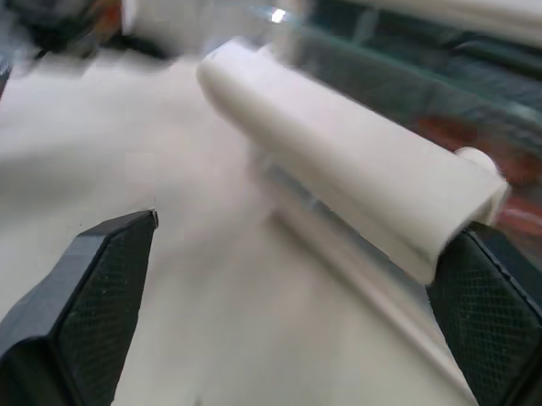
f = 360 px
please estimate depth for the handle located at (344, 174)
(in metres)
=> 0.091
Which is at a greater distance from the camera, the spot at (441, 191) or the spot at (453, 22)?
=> spot at (453, 22)
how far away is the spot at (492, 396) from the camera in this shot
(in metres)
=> 0.067
